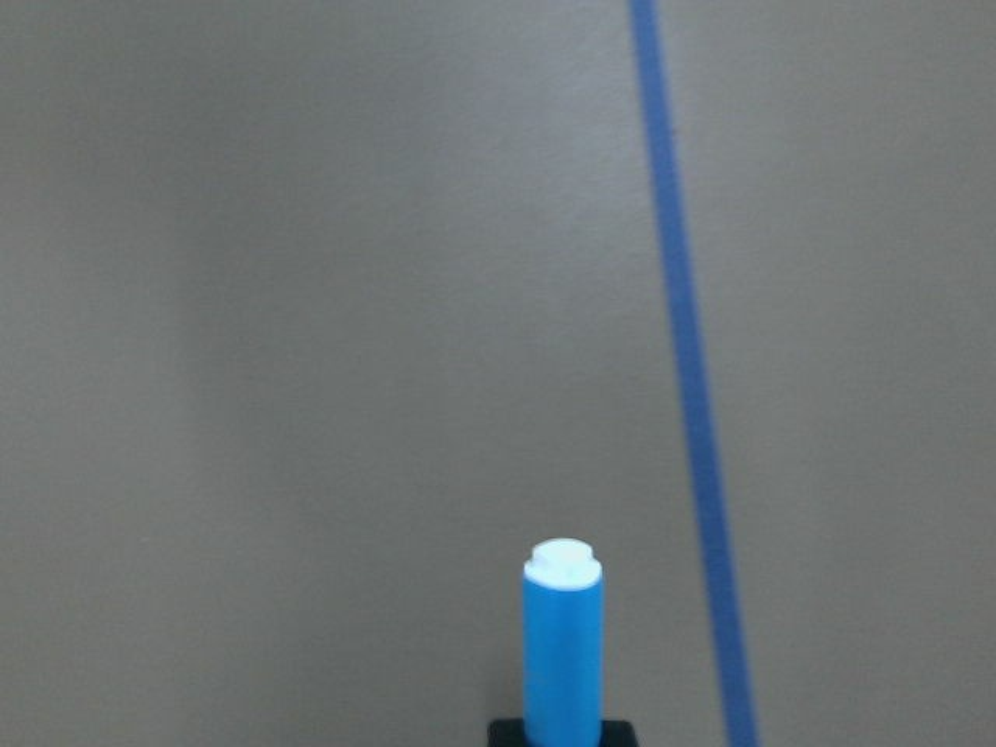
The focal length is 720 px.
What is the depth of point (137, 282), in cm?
26.1
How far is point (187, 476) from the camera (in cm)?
24.8
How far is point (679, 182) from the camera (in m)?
0.258
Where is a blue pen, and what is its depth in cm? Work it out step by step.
Position in the image: (562, 576)
Endpoints: (525, 642), (601, 642)
Size in pixels = 601 - 525 = 76 px
Physical size ≈ 1.7 cm
Depth = focal length × physical size / size in pixels = 720 × 1.7 / 76 = 16.1 cm
